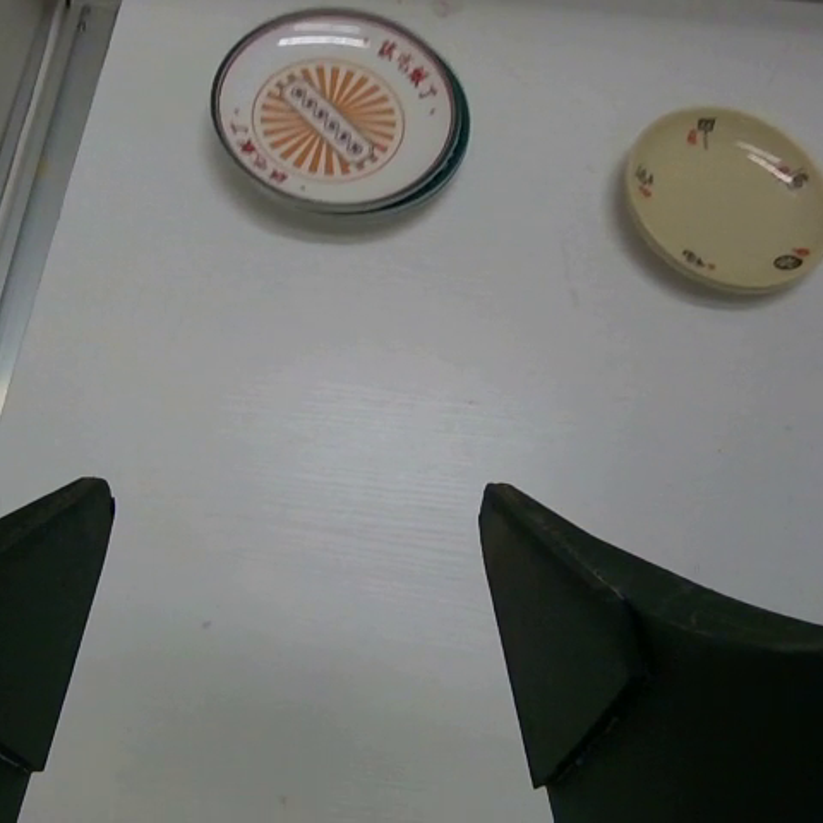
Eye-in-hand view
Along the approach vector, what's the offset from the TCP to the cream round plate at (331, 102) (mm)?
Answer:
424 millimetres
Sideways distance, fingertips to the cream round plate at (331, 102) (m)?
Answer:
0.014 metres to the right
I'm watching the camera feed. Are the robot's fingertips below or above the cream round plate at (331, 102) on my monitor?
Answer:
below
